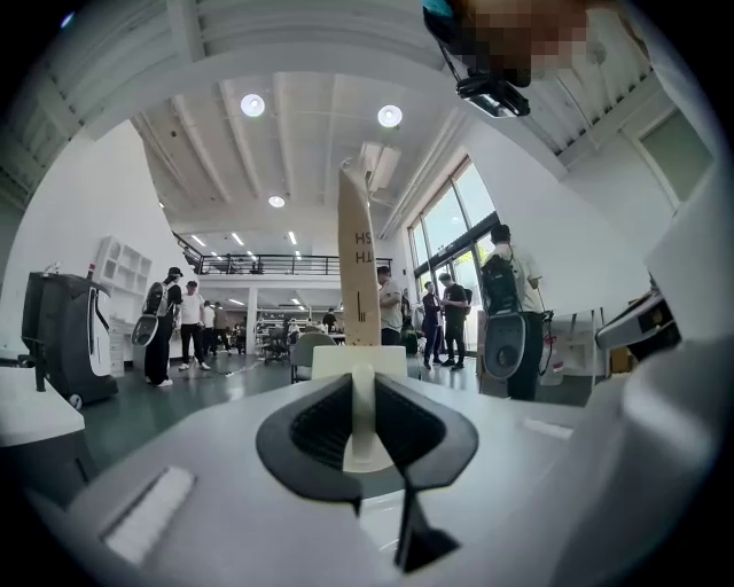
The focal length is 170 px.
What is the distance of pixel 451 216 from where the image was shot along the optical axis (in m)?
4.184

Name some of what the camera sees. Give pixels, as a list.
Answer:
- tall tan tube (358,252)

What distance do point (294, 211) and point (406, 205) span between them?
185.64 inches

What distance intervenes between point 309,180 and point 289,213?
1703mm

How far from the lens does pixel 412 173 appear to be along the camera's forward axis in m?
4.919

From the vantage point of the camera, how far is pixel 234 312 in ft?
19.398

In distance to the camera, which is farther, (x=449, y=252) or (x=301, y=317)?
(x=301, y=317)

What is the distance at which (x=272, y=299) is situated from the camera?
656.1 cm

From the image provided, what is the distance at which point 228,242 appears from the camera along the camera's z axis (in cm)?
684.6

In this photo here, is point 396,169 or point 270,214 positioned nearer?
point 396,169

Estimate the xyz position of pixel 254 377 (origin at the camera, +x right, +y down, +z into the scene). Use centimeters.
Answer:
(-188.2, 155.0, 257.8)

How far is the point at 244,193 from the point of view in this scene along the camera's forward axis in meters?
5.982

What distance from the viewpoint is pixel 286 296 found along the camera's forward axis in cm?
670.3

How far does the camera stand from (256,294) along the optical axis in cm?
576.0

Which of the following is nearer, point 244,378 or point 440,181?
point 244,378

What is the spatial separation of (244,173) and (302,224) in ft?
10.199

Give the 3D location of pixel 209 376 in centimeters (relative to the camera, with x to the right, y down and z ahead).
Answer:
(-261.1, 149.4, 222.2)

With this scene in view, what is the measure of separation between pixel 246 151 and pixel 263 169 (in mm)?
1019
